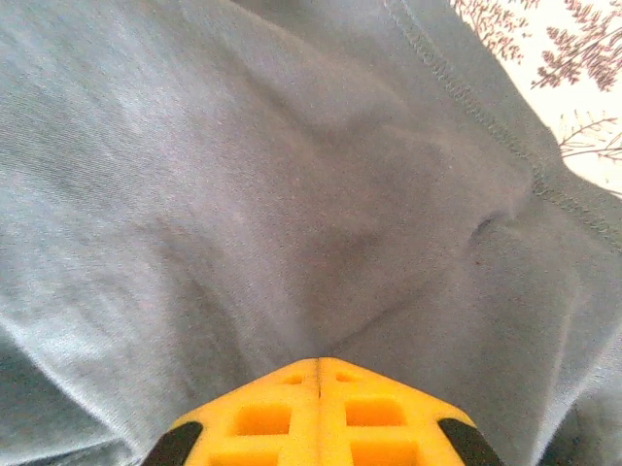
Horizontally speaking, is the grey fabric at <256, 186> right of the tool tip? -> no
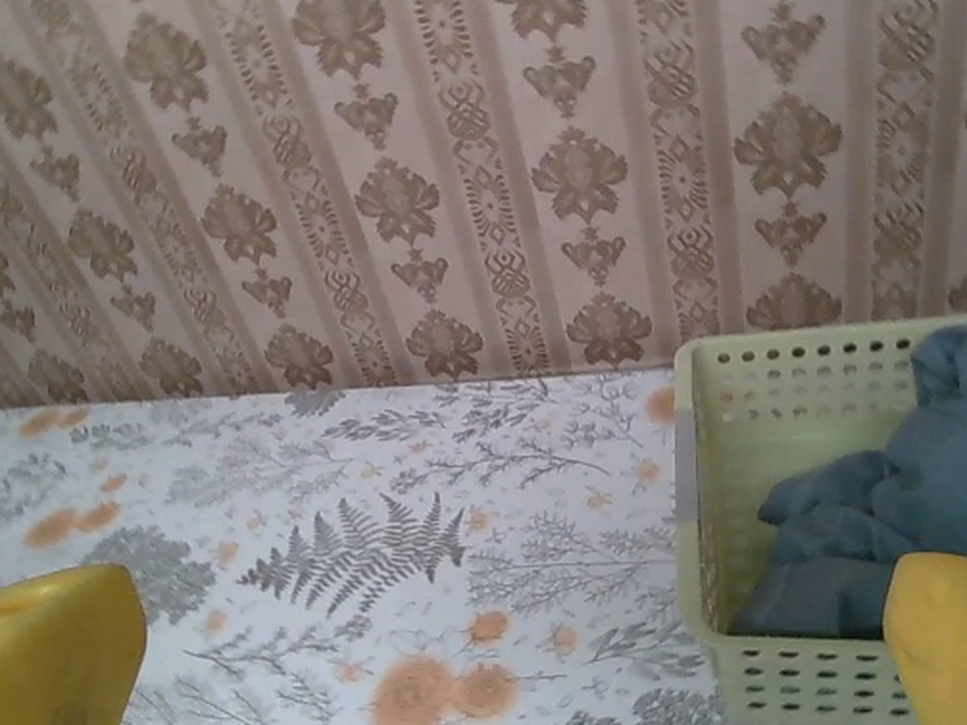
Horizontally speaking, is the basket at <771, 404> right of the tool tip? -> yes
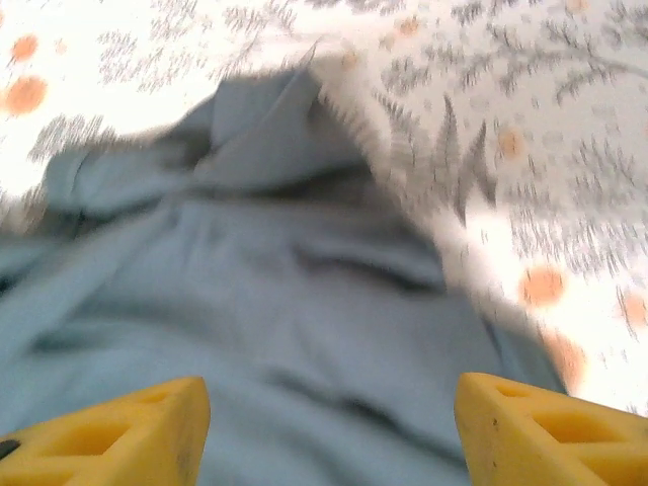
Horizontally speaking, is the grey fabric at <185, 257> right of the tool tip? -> no
